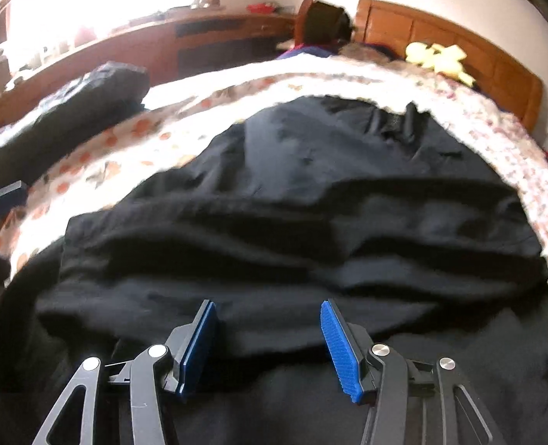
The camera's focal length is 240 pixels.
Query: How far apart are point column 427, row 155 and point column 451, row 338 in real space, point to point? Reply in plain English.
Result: Estimated: 26.3 centimetres.
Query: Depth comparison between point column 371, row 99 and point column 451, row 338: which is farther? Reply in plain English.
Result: Point column 371, row 99 is deeper.
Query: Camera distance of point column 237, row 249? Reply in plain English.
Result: 14.3 centimetres.
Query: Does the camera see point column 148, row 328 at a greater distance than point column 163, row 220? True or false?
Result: False.
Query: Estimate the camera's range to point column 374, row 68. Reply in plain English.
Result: 89.5 centimetres or so.
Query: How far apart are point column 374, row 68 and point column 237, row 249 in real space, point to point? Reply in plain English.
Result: Around 118.4 centimetres, point to point.
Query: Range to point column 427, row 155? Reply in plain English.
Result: Approximately 27.6 centimetres.
